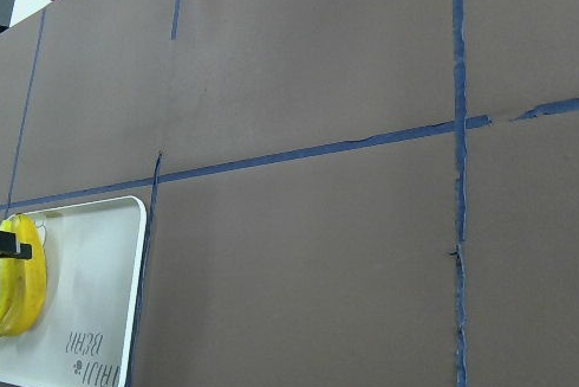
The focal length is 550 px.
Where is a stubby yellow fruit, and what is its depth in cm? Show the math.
Position in the image: (21, 277)
Edges: (11, 335), (29, 218)
Size in the image = sqrt((29 - 11)^2 + (335 - 218)^2) = 118 px
True size ≈ 17.9 cm
Distance from the camera = focal length * true size / size in the image = 550 * 17.9 / 118 = 83.4 cm
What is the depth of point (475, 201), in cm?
44.8
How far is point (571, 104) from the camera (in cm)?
41.8
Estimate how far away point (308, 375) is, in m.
0.51
